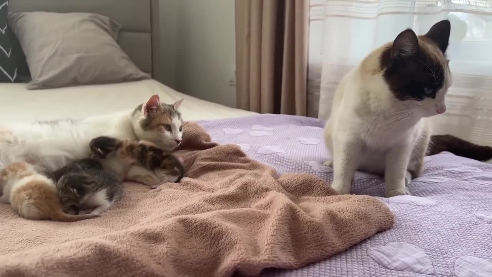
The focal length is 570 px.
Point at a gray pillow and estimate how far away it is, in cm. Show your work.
Location: (73, 50)
Edge pixels: (12, 28), (149, 76)
Size in the image = √((149 − 12)² + (76 − 28)²) = 145 px
Real size ≈ 52.0 cm
Distance = focal length × real size / size in the image = 570 × 52.0 / 145 = 204.4 cm
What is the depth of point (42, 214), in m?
0.931
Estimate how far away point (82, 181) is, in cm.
96.1
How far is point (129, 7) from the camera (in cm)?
238.7
